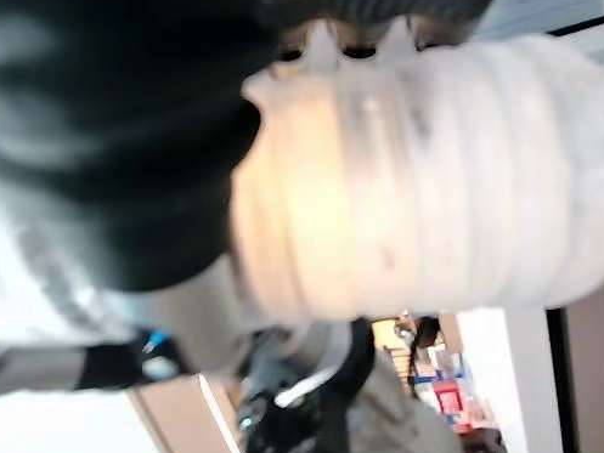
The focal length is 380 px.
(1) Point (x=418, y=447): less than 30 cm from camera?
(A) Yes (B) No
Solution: A
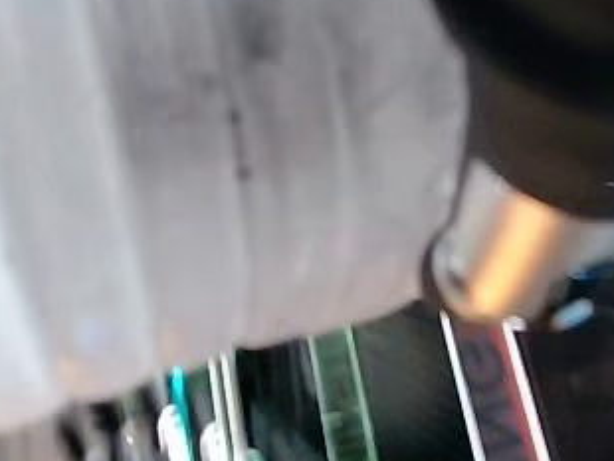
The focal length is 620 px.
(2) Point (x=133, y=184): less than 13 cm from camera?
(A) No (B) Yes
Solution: B
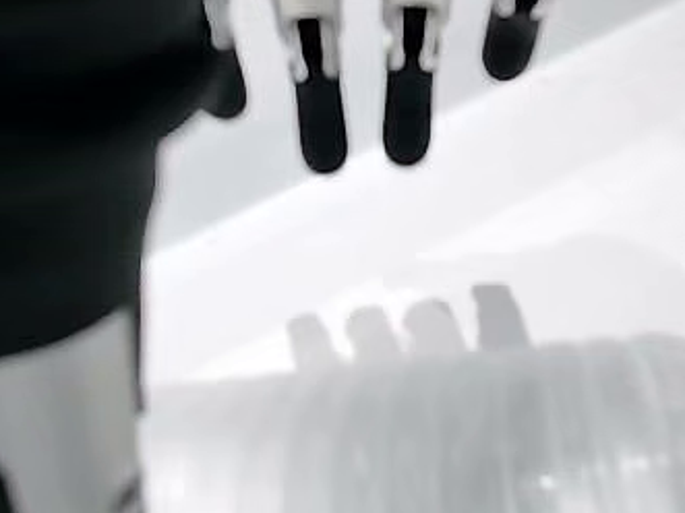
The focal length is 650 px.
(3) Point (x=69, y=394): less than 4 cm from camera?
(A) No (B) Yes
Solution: A
